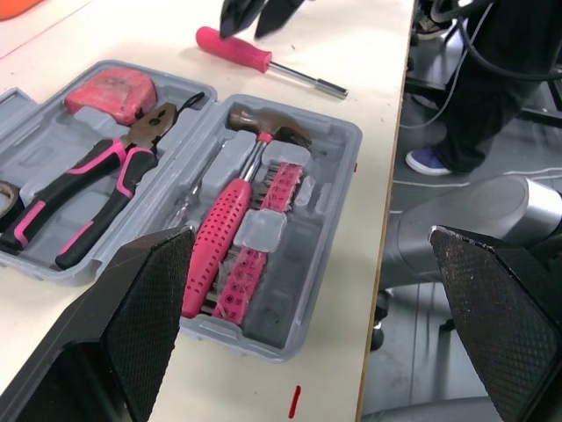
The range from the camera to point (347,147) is 281 millimetres.
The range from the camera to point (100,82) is 293 millimetres.
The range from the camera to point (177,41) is 381 millimetres.
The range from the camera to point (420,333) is 963 millimetres.
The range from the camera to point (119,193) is 229 millimetres.
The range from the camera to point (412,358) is 918 millimetres.
